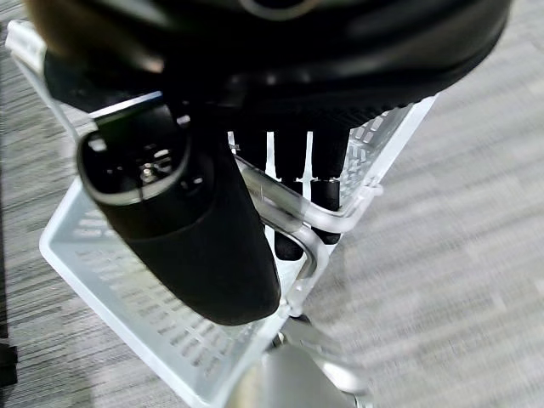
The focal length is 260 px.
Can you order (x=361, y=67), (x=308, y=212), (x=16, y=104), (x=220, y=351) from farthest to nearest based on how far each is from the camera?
1. (x=16, y=104)
2. (x=220, y=351)
3. (x=308, y=212)
4. (x=361, y=67)

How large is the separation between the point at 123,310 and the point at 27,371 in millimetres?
606

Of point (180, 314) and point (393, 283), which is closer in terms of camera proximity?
point (180, 314)

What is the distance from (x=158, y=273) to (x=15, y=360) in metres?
0.853

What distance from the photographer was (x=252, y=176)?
0.363 feet

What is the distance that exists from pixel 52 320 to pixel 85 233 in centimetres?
51.9

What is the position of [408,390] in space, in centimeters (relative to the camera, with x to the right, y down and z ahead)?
(28.0, 36.5, 52.4)

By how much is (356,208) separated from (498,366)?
65.2 centimetres

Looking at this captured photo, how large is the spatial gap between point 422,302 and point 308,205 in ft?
1.944

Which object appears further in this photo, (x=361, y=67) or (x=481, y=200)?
(x=481, y=200)

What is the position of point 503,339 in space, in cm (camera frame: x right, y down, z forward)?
(48.8, 26.8, 53.4)

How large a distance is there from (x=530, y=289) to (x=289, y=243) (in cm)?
72.6

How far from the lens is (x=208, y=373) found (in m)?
0.247

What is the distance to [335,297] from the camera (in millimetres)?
587

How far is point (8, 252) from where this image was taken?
2.244ft

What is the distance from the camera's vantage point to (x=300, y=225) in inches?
4.51

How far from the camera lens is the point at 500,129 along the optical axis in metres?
0.672

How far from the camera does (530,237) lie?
1.931 ft

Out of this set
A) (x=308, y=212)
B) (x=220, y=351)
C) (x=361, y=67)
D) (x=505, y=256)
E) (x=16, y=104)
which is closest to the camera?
(x=361, y=67)

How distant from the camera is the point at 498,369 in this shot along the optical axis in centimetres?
51.9

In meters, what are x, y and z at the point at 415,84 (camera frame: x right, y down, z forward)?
(0.033, -0.029, 0.059)

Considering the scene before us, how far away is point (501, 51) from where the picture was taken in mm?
744
